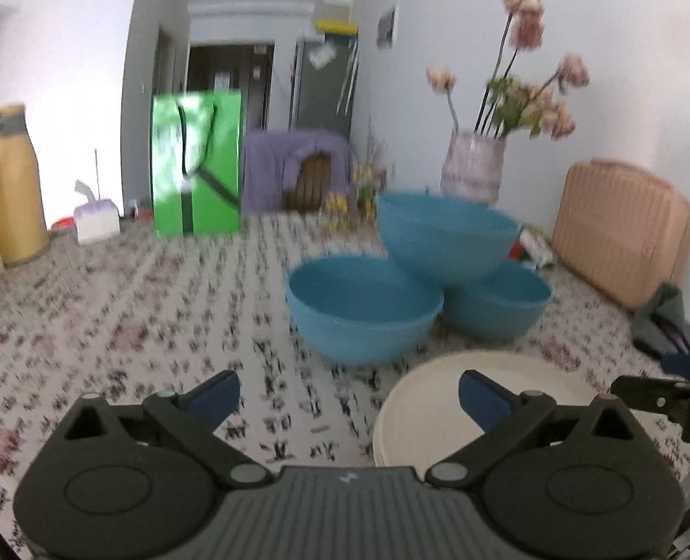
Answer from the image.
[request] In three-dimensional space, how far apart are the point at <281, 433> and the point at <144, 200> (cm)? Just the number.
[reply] 361.2
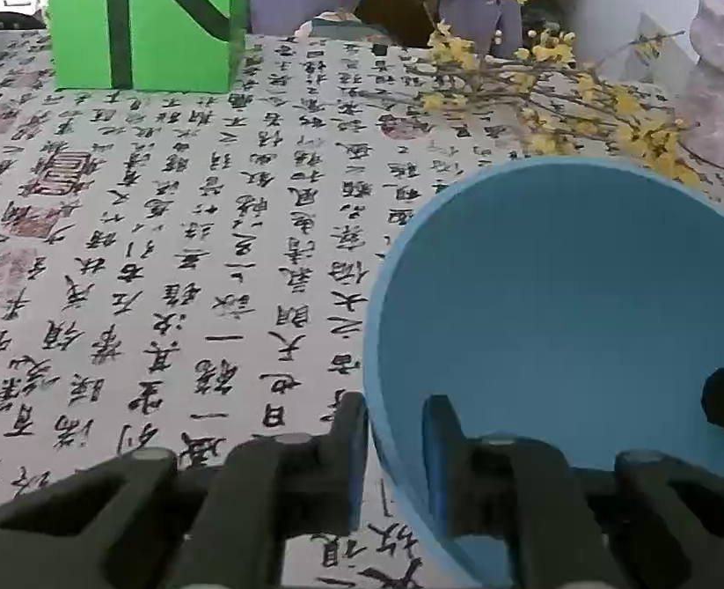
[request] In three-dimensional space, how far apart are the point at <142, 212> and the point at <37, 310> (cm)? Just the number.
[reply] 11.5
